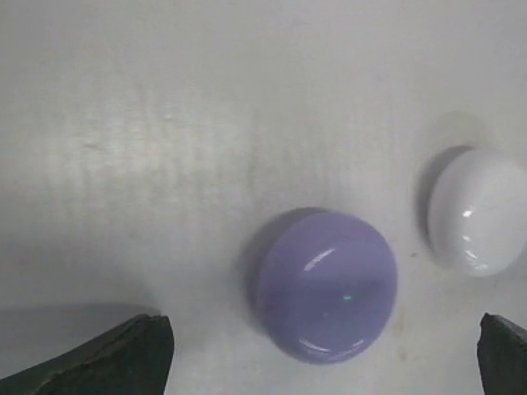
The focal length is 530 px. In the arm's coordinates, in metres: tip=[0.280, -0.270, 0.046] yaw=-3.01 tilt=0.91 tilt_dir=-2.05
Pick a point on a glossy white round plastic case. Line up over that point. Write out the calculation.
Glossy white round plastic case: at (484, 200)
Spot straight below the gripper: (297, 315)
Error right in the image ≈ 0.081 m
Error up in the image ≈ 0.032 m
Image right, in the arm's axes = (cos(yaw), sin(yaw)) = (cos(-3.01), sin(-3.01)) = (-0.991, -0.131)
Image up, in the arm's axes = (-sin(yaw), cos(yaw)) = (0.131, -0.991)
Move = error right × image right + error up × image up = 0.081 × (-0.991, -0.131) + 0.032 × (0.131, -0.991) = (-0.076, -0.042) m
New position = tip + move = (0.280, -0.270) + (-0.076, -0.042) = (0.204, -0.312) m
Length of the move = √((-0.076)² + (-0.042)²) = 0.087 m
Lined up before moving (within 0.02 m)? 0.087 ≥ 0.02, so no
